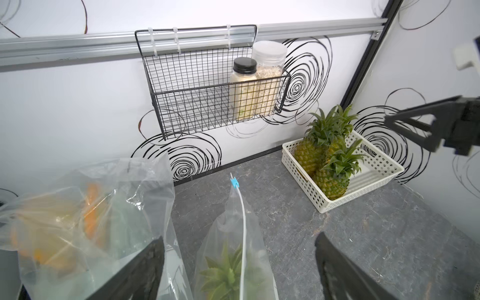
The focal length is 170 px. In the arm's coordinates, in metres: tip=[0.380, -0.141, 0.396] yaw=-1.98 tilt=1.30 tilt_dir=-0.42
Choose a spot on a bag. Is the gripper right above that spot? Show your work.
Bag: at (234, 275)
Going straight down, the gripper lands: below the picture
Error right in the picture ≈ 0.001 m
Error up in the picture ≈ 0.031 m
Picture right, in the arm's axes = (cos(yaw), sin(yaw)) = (cos(-1.98), sin(-1.98)) = (-0.398, -0.917)
Picture up, in the arm's axes = (-sin(yaw), cos(yaw)) = (0.917, -0.398)
Move = error right × picture right + error up × picture up = 0.001 × (-0.398, -0.917) + 0.031 × (0.917, -0.398) = (0.028, -0.013) m
Goal = tip + move = (0.380, -0.141) + (0.028, -0.013) = (0.408, -0.154) m
Distance to move = √(0.028² + (-0.013)²) = 0.031 m
Lined up (within 0.02 m)? 0.031 ≥ 0.02, so no
